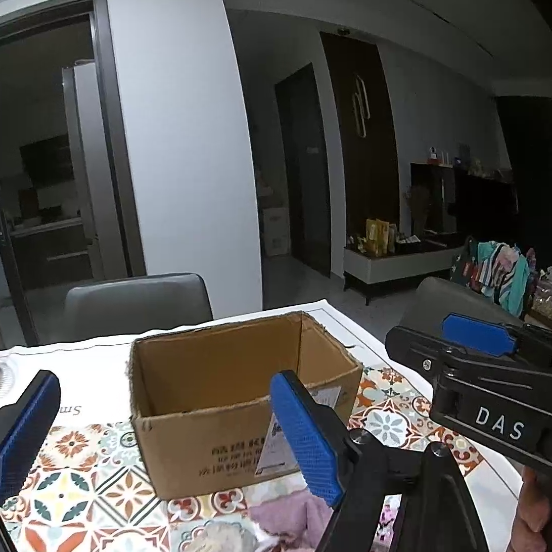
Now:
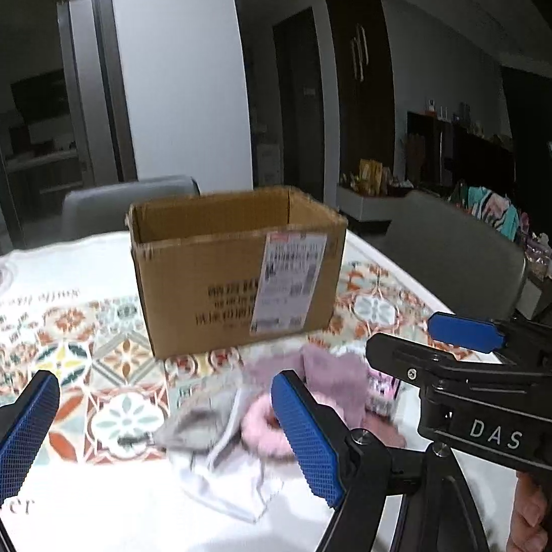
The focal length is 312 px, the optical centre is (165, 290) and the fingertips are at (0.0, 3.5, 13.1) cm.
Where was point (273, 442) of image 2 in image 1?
out of view
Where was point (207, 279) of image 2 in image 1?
[210, 442]
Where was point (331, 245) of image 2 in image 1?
[344, 394]
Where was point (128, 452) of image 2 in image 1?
out of view
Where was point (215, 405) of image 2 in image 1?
out of view
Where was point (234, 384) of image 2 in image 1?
[233, 549]
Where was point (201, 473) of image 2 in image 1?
out of view
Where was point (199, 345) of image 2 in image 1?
[203, 489]
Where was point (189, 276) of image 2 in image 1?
[192, 441]
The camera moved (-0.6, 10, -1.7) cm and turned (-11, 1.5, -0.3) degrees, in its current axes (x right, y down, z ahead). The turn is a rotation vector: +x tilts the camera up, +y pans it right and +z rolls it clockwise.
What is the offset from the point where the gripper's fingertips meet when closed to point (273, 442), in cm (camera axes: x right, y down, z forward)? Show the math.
Match in image 1: out of view, so can't triangulate
Depth by eye ≈ 20.7 cm
Right of the camera ≈ 8.2 cm
Down from the camera ≈ 11.5 cm
From the fingertips = (right, down, depth) - fingertips = (8.2, 11.5, 20.7) - (0.0, 3.5, 13.1) = (8.2, 8.0, 7.6) cm
Would closing now pinch that exact spot? no
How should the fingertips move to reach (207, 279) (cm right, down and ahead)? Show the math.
Match in image 1: (210, 442)
Lens distortion: too large to triangulate
Depth by eye ≈ 30.4 cm
Right of the camera = (x - centre x) · depth / focal length = (207 - 165) · 30.4 / 312 = 4.1 cm
Down from the camera = (y - centre y) · depth / focal length = (279 - 290) · 30.4 / 312 = -1.1 cm
From the fingertips = (right, down, depth) - fingertips = (4.1, -1.1, 30.4) - (0.0, 3.5, 13.1) = (4.1, -4.6, 17.3) cm
Would closing now pinch that exact spot? no
